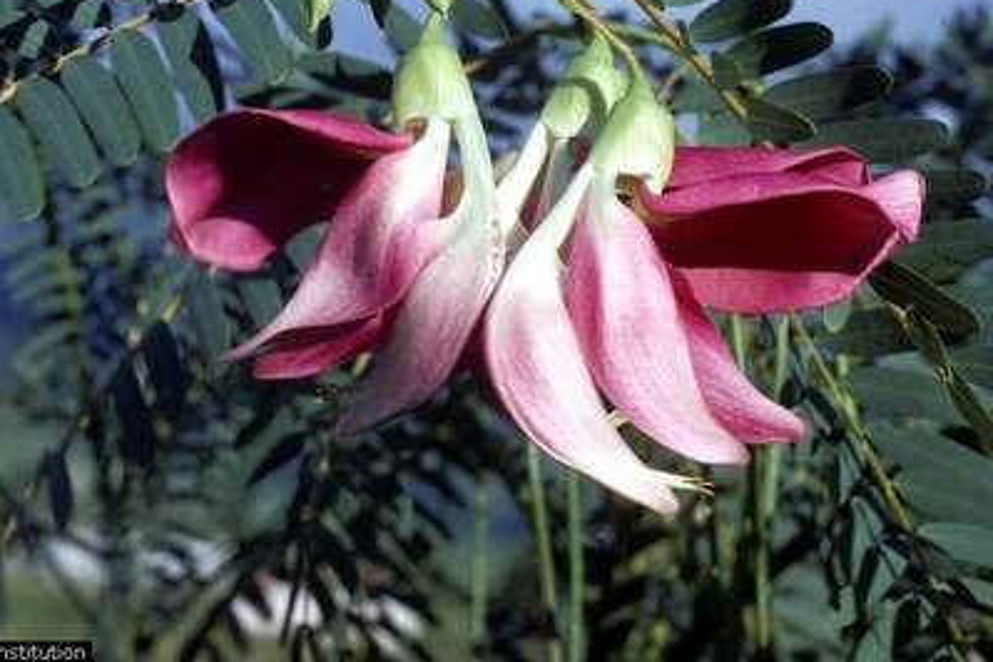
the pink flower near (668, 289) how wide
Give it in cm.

Approx. 6.6 centimetres

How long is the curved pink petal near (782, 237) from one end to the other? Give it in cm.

Approx. 4.1 centimetres

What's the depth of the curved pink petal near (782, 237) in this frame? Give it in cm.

Approx. 44.5 centimetres

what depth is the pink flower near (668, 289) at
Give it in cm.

Approx. 43.2 centimetres

